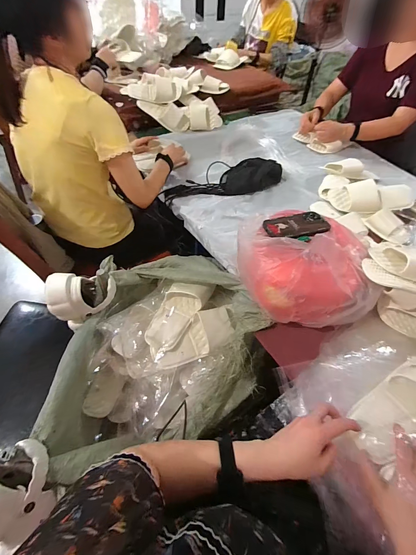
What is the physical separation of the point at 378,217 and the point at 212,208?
55.1 cm

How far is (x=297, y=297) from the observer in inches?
21.86

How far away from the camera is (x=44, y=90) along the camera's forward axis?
2.317 ft

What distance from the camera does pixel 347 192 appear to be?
3.102 feet

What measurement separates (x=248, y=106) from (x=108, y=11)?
3.285ft

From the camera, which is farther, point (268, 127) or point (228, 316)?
point (268, 127)

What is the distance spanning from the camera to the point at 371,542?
40.3 centimetres

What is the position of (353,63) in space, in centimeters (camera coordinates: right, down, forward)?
(74.8, -109.8, 137.1)

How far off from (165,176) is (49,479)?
88.2 cm

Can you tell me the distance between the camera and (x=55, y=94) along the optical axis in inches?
27.68

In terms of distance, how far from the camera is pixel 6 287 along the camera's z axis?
151.8 cm

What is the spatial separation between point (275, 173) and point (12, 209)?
906 millimetres

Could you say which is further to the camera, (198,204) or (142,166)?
(142,166)

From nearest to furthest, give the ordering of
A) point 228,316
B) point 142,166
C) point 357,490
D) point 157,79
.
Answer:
point 357,490 < point 228,316 < point 142,166 < point 157,79

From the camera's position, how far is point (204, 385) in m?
0.64

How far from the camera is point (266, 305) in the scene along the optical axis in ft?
1.98

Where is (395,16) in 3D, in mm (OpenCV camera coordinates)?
(813, -1131, 1156)

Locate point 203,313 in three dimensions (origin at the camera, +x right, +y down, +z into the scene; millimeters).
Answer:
(-13, 97, 719)

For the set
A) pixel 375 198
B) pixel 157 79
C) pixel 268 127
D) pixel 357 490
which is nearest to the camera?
pixel 357 490

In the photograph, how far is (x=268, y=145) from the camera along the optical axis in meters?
1.23

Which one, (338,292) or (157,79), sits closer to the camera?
(338,292)

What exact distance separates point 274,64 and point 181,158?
59.84 inches

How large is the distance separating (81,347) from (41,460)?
22.4cm
